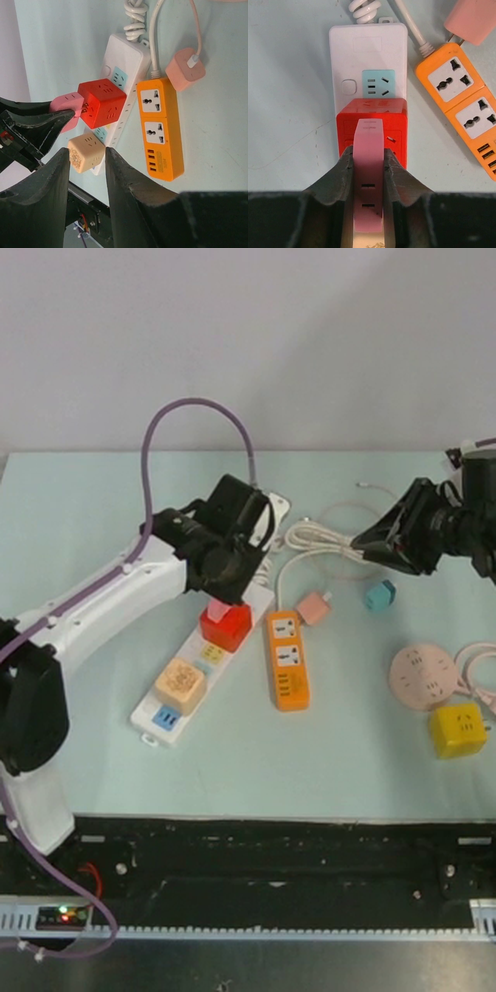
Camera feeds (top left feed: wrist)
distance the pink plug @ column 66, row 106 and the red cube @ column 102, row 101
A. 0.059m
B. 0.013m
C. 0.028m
A
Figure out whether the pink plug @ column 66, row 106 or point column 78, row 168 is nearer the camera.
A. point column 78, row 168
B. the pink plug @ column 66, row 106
B
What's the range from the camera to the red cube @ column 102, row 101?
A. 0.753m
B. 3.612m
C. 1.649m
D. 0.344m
D
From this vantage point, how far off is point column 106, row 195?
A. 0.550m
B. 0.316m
A
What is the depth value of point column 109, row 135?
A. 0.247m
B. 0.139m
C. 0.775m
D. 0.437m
D
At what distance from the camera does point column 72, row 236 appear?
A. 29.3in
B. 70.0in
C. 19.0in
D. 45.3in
A
